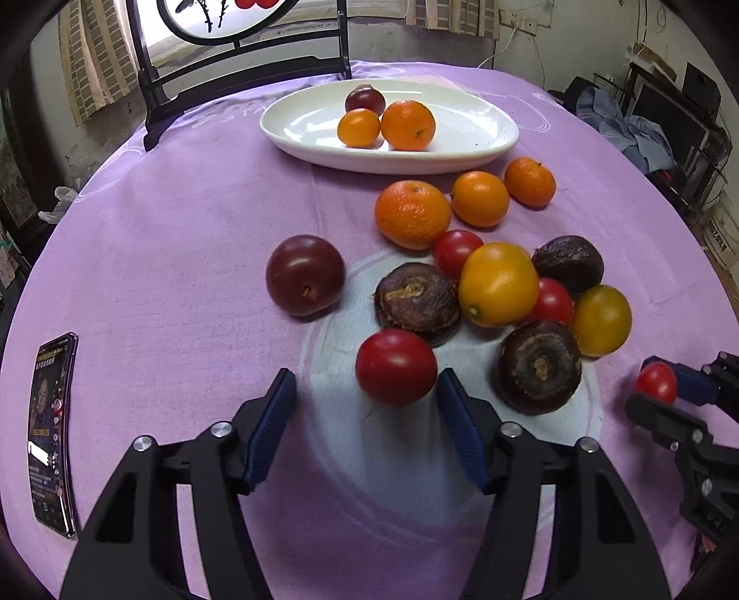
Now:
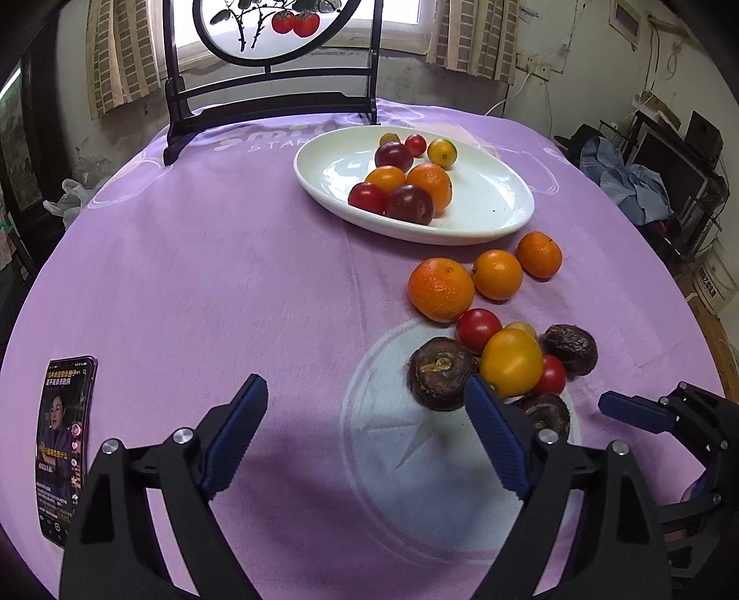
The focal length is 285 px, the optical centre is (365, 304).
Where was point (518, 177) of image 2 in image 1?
[499, 110]
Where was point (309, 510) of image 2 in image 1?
hidden
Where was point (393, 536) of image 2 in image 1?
[363, 504]
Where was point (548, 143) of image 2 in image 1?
[537, 90]
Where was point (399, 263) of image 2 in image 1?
[370, 197]
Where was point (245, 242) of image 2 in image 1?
[213, 199]
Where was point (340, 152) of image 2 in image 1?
[311, 105]
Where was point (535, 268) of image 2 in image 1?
[525, 194]
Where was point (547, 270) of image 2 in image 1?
[539, 195]
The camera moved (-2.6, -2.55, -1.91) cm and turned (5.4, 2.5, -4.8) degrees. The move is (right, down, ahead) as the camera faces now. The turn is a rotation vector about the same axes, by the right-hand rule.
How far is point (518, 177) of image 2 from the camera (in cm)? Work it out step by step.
Match in image 1: (499, 110)
Lens distortion: too large to triangulate
Depth by eye ≈ 27.6 cm
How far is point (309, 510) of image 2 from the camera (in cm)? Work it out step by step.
Match in image 1: hidden, so can't triangulate
Depth by eye ≈ 11.2 cm
